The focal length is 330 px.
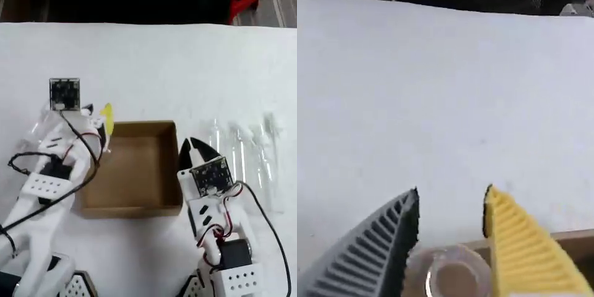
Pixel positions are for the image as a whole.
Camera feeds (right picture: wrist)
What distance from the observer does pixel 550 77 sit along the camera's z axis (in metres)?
0.321

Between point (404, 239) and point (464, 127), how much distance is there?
0.172 metres

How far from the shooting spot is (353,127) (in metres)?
0.249

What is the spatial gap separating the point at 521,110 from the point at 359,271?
23.3 centimetres

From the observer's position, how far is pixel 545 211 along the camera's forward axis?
237mm

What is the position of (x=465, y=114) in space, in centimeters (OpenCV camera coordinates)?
(1.7, -2.9, 27.6)

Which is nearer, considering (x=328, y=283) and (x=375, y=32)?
(x=328, y=283)

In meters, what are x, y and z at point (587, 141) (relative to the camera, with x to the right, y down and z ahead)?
(0.121, -0.006, 0.282)

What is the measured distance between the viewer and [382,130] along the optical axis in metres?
0.253

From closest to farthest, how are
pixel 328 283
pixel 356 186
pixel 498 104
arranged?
1. pixel 328 283
2. pixel 356 186
3. pixel 498 104

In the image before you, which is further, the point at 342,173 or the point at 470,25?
the point at 470,25

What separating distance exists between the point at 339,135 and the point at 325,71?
6.6 cm

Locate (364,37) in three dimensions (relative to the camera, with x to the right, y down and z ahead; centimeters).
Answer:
(-7.5, -10.3, 30.5)

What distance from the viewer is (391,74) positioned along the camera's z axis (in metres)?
0.286

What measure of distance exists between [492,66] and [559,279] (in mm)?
257

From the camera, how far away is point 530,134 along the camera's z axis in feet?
0.907

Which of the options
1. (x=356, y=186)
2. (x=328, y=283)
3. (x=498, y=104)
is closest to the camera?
(x=328, y=283)

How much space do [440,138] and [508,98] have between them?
0.080 metres

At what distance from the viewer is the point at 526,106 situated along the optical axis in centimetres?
29.4

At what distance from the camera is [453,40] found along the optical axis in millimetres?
327

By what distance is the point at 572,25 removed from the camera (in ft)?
1.246

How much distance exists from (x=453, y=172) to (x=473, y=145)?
32 mm

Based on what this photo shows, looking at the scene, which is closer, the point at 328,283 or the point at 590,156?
the point at 328,283
